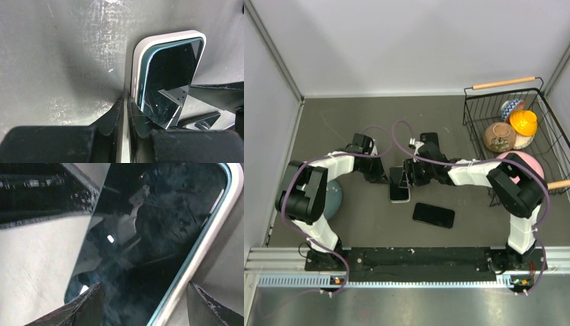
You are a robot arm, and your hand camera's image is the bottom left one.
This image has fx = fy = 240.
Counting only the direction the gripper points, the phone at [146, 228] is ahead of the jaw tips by 0.02 m.
